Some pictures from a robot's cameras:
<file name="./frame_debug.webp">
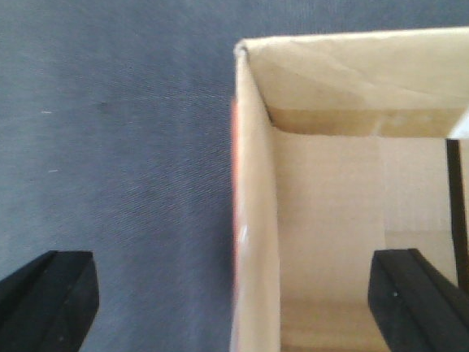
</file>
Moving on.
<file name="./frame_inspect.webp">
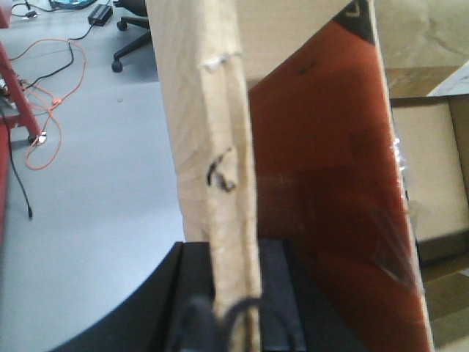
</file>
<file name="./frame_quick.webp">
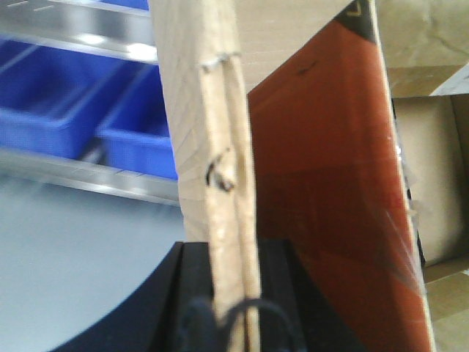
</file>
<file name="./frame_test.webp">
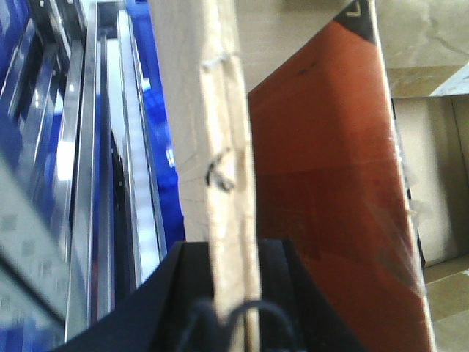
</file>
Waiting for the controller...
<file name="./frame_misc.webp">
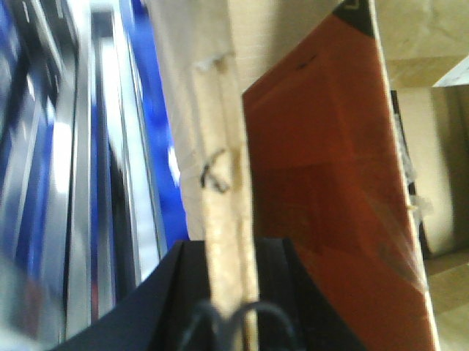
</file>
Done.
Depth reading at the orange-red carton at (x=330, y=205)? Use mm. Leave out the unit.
191
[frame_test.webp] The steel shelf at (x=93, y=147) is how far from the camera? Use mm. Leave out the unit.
530
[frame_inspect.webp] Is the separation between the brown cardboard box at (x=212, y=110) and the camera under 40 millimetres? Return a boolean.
false
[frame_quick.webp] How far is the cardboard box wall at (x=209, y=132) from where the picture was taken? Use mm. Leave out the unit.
79
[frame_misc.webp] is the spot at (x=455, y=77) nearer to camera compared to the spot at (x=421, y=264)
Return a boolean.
false
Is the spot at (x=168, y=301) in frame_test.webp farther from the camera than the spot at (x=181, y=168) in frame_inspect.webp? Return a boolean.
false
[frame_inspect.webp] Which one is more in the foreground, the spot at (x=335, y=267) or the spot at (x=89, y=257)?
spot at (x=335, y=267)
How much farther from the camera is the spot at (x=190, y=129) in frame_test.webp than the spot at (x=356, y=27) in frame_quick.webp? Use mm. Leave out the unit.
22
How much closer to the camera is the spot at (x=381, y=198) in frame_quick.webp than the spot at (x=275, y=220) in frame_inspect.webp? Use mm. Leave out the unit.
103
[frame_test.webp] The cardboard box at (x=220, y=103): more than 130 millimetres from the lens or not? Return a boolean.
false
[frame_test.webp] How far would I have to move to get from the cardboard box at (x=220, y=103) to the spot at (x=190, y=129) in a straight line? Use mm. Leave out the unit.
63
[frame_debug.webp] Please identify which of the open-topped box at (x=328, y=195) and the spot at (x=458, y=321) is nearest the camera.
spot at (x=458, y=321)
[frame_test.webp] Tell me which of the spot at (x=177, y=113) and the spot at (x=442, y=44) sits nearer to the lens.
spot at (x=177, y=113)
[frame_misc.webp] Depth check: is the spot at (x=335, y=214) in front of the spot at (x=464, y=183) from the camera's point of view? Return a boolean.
true
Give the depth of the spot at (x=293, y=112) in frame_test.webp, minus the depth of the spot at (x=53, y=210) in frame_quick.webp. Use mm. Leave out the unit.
-845
